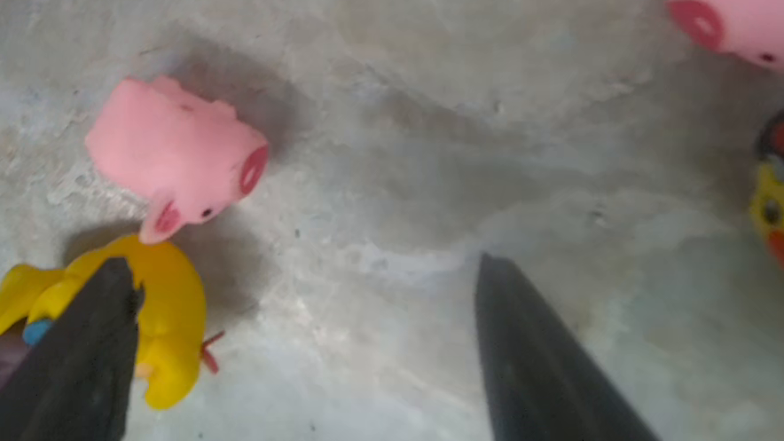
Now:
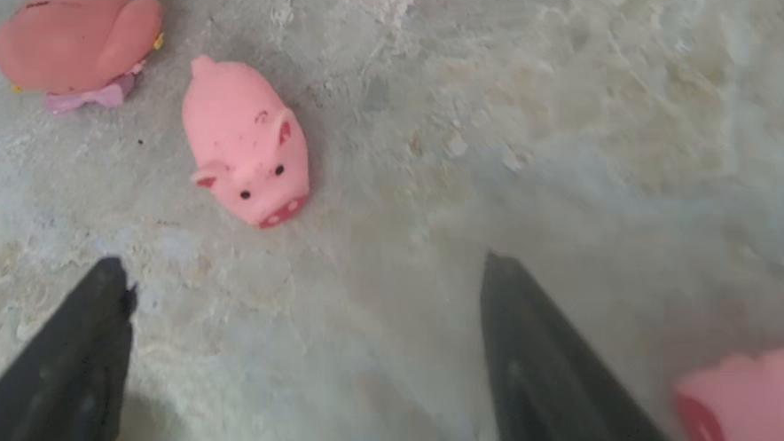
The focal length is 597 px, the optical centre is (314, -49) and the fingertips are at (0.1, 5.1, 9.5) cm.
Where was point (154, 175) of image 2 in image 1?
[118, 12]
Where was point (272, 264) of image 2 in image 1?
[264, 45]
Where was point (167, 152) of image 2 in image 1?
out of view
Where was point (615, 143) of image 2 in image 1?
out of view
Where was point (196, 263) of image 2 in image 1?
[192, 73]
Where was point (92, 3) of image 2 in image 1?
out of view
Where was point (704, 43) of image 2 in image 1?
out of view
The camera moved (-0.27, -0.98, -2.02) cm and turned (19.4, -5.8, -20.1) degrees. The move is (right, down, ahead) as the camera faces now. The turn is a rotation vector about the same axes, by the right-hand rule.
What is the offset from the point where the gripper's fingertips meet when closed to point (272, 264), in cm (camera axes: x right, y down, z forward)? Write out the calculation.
Match in image 1: (264, 45)
Lens distortion: small, but non-square pixels can throw off triangulation
Estimated depth ≈ 17.7 cm
Right of the camera ≈ -1.2 cm
Down from the camera ≈ 8.7 cm
From the fingertips = (right, down, depth) - fingertips = (-1.2, 8.7, 17.7) - (0.1, 5.1, 9.5) = (-1.3, 3.6, 8.2) cm
Between the fingers? no
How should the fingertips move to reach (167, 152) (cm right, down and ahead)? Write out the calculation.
Match in image 1: out of view, so can't triangulate
Estimated depth ≈ 20.1 cm
Right of the camera ≈ -4.9 cm
Down from the camera ≈ 6.3 cm
From the fingertips = (right, down, depth) - fingertips = (-4.9, 6.3, 20.1) - (0.1, 5.1, 9.5) = (-5.0, 1.2, 10.6) cm
Between the fingers? no
